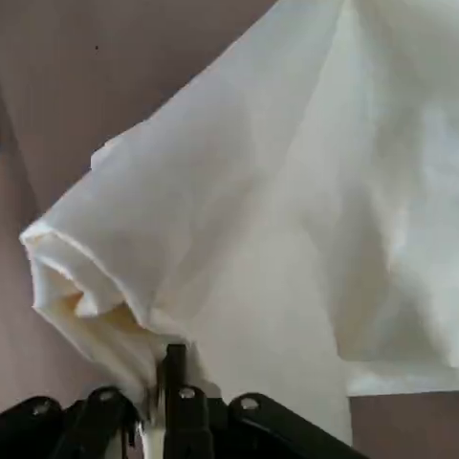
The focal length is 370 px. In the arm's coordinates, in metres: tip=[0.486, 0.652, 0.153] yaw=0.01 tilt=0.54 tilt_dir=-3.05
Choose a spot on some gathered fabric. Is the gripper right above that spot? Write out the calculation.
Gathered fabric: at (158, 276)
Going straight down, the gripper lands at: (264, 277)
Gap right in the image ~ 0.011 m, after correcting for the viewing angle (in raw pixels, the point is left of the landing spot)
Gap up in the image ~ 0.042 m
Image right, in the arm's axes = (cos(yaw), sin(yaw)) = (cos(0.01), sin(0.01)) = (1.000, 0.010)
Image up, in the arm's axes = (-sin(yaw), cos(yaw)) = (-0.010, 1.000)
Move = gap right * image right + gap up * image up = 0.011 * (1.000, 0.010) + 0.042 * (-0.010, 1.000) = (0.011, 0.042) m
New position = tip + move = (0.486, 0.652) + (0.011, 0.042) = (0.497, 0.694) m
Length of the move = sqrt(0.011**2 + 0.042**2) = 0.043 m
Lined up (within 0.02 m)? 0.043 >= 0.02, so no
